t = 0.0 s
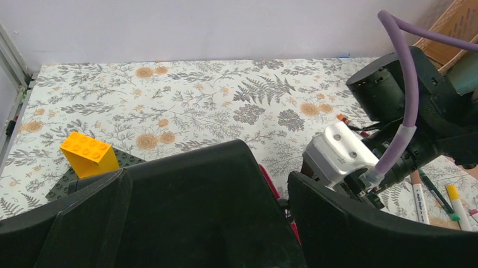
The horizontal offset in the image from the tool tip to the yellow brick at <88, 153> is 7 inches to the left.
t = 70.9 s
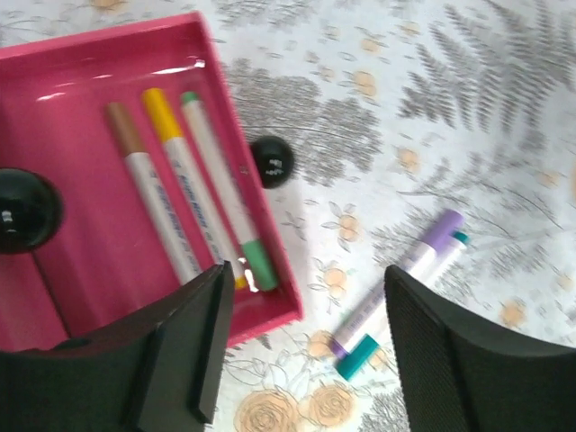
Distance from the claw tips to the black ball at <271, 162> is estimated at 3 inches.
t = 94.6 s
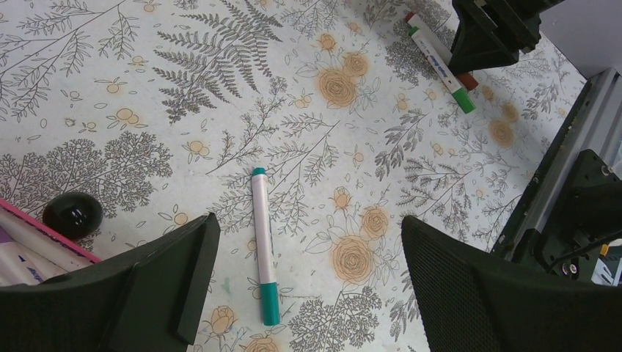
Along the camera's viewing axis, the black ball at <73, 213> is 8 inches out.
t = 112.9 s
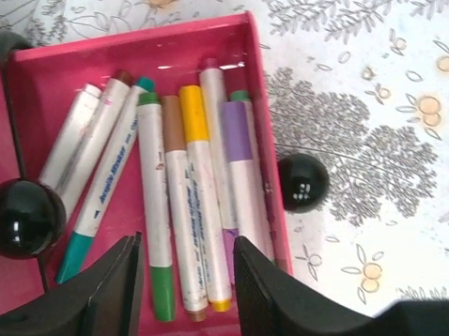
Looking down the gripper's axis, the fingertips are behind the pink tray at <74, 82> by 4 inches.
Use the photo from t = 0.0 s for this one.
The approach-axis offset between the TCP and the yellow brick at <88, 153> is 6 inches.
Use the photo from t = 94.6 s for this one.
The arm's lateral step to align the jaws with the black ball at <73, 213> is 6 inches to the left.
